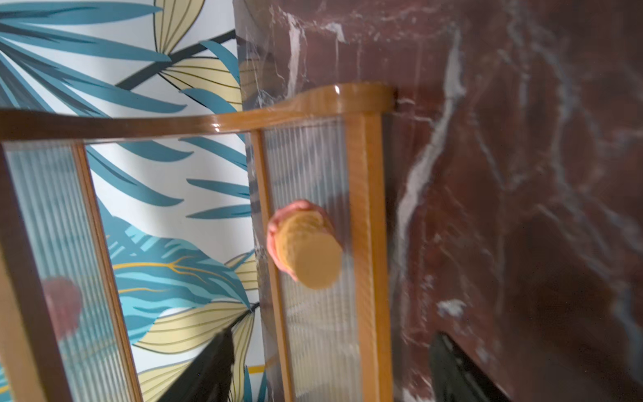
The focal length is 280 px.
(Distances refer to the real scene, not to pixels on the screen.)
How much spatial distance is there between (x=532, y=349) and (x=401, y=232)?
0.065 m

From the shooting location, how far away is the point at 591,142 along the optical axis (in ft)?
0.228

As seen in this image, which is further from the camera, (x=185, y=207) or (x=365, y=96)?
(x=185, y=207)

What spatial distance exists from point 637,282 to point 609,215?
0.052 feet

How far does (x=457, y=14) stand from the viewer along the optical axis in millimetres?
94

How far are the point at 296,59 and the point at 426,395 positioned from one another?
219 mm

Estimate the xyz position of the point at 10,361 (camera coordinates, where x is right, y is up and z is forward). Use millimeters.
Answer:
(-114, -54, 106)

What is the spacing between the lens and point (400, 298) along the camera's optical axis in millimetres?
149

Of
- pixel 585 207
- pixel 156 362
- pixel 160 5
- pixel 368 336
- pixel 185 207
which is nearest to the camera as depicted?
pixel 585 207

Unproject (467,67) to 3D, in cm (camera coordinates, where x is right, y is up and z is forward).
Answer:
(5.2, 4.4, 9.5)

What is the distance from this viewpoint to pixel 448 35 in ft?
0.324

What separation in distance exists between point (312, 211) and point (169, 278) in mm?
412

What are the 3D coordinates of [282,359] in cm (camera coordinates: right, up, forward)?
(-4.4, -16.7, 32.1)

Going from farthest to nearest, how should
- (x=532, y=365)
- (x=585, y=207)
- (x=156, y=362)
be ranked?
(x=156, y=362), (x=532, y=365), (x=585, y=207)

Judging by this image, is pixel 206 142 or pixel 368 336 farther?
pixel 206 142

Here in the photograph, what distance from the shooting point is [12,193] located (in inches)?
4.03

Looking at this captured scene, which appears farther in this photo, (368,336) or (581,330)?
(368,336)

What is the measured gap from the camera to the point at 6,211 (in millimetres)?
100

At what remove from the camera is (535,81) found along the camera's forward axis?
7.8cm

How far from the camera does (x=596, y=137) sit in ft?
0.225

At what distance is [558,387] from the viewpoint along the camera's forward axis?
88 millimetres

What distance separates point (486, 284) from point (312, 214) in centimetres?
8.0

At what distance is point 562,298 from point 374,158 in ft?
0.244
